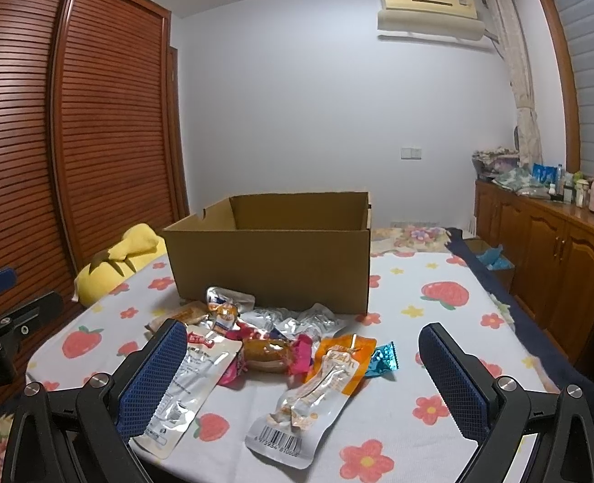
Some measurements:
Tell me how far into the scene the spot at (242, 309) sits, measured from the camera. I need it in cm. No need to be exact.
Around 37cm.
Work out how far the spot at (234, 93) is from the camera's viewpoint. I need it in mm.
It's about 2094mm away.
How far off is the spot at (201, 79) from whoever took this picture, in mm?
Around 2090mm.
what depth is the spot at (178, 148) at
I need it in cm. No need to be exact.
Maybe 221cm.
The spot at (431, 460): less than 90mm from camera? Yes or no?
no
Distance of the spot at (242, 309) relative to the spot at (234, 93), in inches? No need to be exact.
Around 88in.
